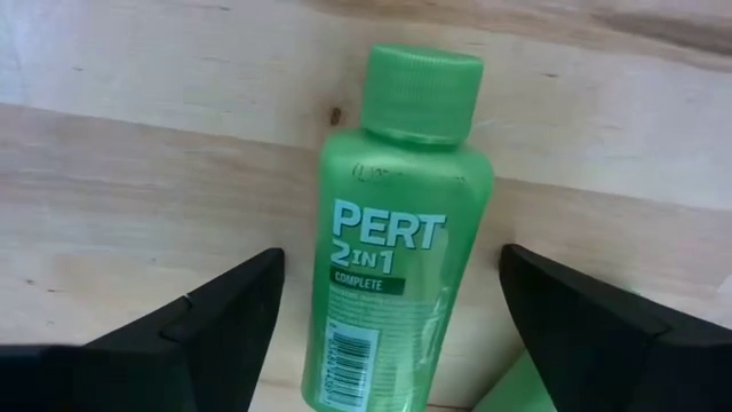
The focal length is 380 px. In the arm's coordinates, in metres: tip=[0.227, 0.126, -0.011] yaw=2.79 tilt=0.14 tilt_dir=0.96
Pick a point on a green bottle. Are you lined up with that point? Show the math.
Green bottle: pixel (390, 239)
Going straight down, the gripper lands at: (399, 268)
Error right in the image ~ -0.005 m
Error up in the image ~ 0.027 m
Image right, in the arm's axes = (cos(yaw), sin(yaw)) = (cos(2.79), sin(2.79)) = (-0.939, 0.344)
Image up, in the arm's axes = (-sin(yaw), cos(yaw)) = (-0.344, -0.939)
Move = error right * image right + error up * image up = -0.005 * (-0.939, 0.344) + 0.027 * (-0.344, -0.939) = (-0.005, -0.027) m
Target = tip + move = (0.227, 0.126) + (-0.005, -0.027) = (0.222, 0.099) m
Distance to move = sqrt((-0.005)**2 + (-0.027)**2) = 0.027 m
Lined up (within 0.02 m)? 0.027 >= 0.02, so no
